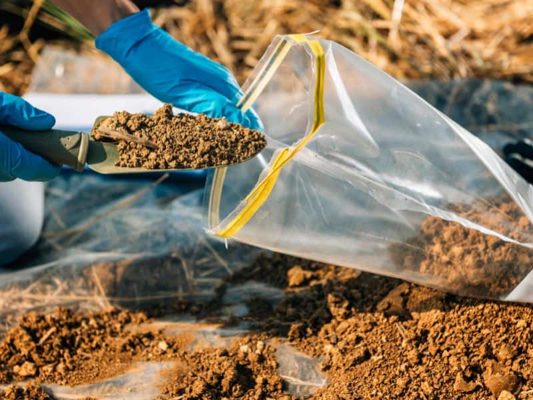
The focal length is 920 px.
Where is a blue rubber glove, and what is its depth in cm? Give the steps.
Pixel: (174, 69)
Opposite edges: (107, 29), (260, 125)
Span in the image = sqrt((260 - 107)^2 + (125 - 29)^2) = 181 px
True span ≈ 17.0 cm
Depth = focal length * true span / span in the image = 920 * 17.0 / 181 = 86.4 cm
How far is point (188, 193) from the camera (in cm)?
101.0
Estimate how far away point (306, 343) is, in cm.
79.5
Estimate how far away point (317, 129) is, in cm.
76.1
